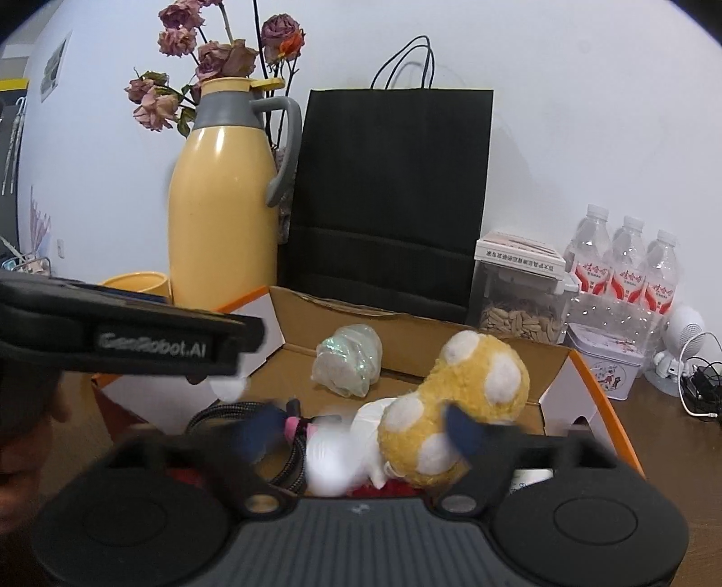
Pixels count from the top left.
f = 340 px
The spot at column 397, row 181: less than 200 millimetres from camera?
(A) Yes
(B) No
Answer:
B
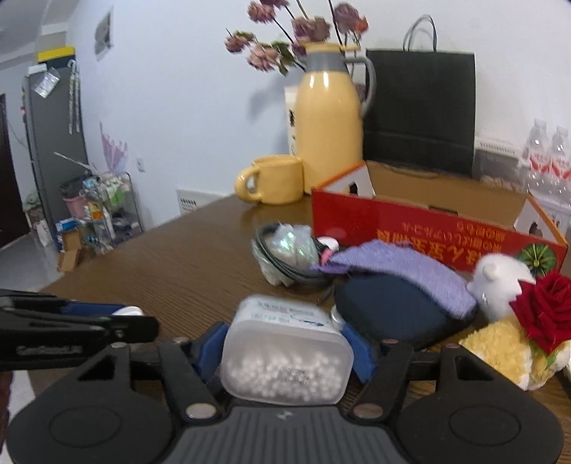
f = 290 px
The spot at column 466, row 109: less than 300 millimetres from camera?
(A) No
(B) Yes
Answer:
A
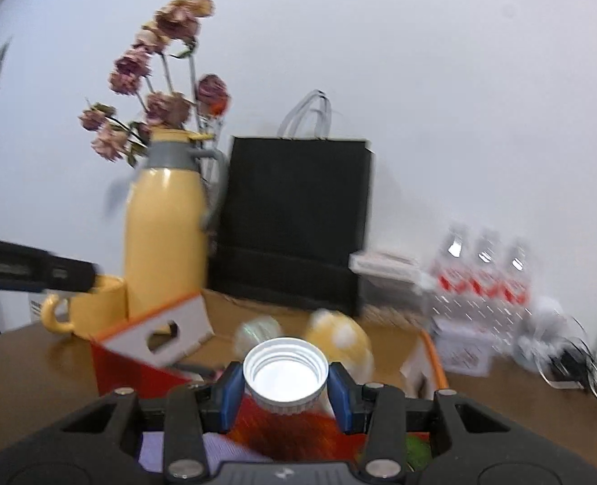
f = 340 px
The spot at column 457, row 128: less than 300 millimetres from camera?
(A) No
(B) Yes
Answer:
A
